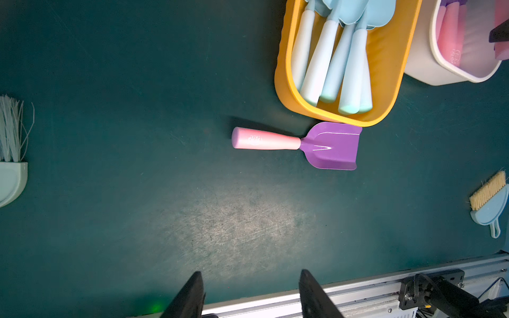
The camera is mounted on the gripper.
<question>Which side of the jaws is the purple shovel on in the picture, left or right?</question>
<answer>right</answer>
<question>which direction does the purple shovel need to be dragged to reach the pink handle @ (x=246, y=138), right or left?</question>
<answer>left</answer>
<question>Will the fingertips go beyond the pink handle if the gripper is pushed forward 3 inches? True or false?</question>
<answer>False</answer>
<question>The gripper should line up with the pink handle. Does that mean moving down or up in the image?</question>
<answer>up</answer>
